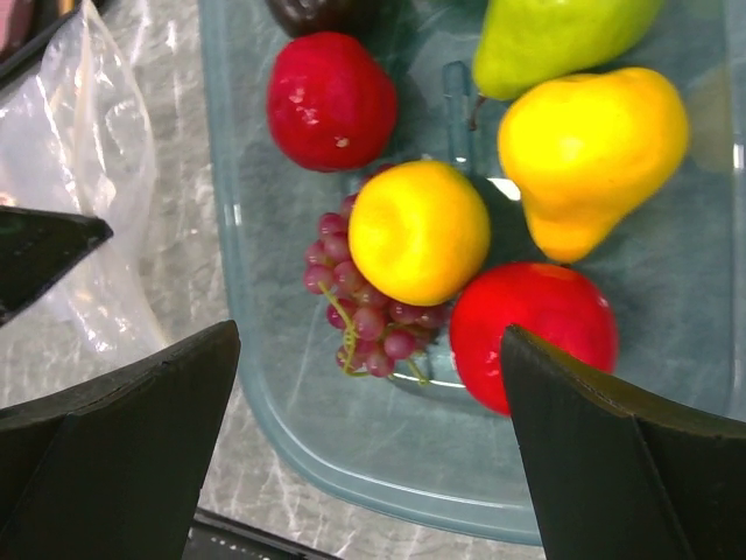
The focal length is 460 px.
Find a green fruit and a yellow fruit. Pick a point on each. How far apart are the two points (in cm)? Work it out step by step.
Green fruit: pixel (534, 41), depth: about 20.0 cm
Yellow fruit: pixel (417, 233), depth: about 21.7 cm
Gap in the image plane: about 9.7 cm
Depth gap = 21.7 - 20.0 = 1.7 cm
Total distance = sqrt(gap in the image plane^2 + depth gap^2) = sqrt(9.7^2 + 1.7^2) = 9.8 cm
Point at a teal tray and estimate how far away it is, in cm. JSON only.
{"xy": [405, 449], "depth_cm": 31.2}
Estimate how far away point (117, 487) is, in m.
0.08
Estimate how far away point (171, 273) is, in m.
0.41
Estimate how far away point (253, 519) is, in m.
0.39
